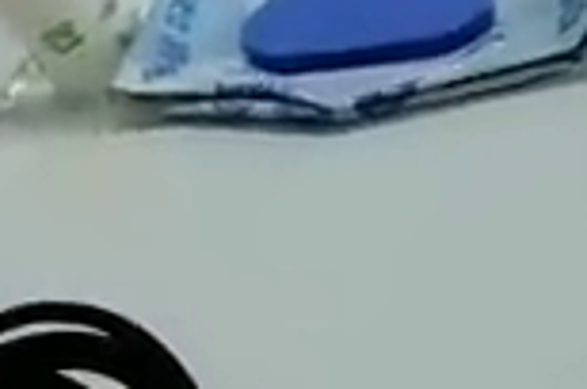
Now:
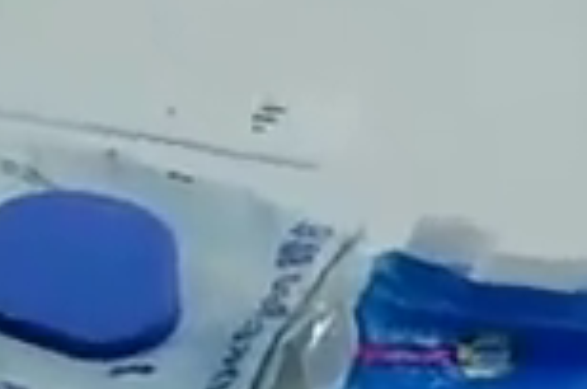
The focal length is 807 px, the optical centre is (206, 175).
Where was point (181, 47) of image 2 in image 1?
out of view
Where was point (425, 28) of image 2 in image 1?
out of view
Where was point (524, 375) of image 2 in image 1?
out of view
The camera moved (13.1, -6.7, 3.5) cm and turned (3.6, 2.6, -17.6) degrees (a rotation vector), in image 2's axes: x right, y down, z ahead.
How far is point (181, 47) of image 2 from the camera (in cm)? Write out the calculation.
Same point in image 1: out of view, so can't triangulate
Estimated depth ≈ 50.2 cm
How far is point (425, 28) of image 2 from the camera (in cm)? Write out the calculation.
Same point in image 1: out of view, so can't triangulate
Estimated depth ≈ 50.0 cm
